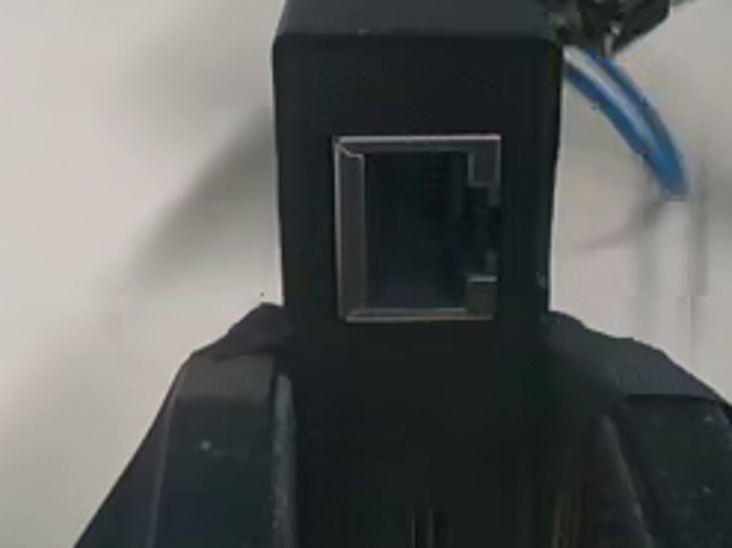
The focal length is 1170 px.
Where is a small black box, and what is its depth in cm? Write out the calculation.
Position in the image: (413, 54)
Endpoints: (285, 300), (546, 300)
Span in pixels = 546 - 285 = 261 px
Actual span ≈ 1.9 cm
Distance = focal length · actual span / span in pixels = 1170 · 1.9 / 261 = 8.5 cm
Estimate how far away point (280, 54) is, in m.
0.084
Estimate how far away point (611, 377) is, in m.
0.080
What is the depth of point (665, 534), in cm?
6.6
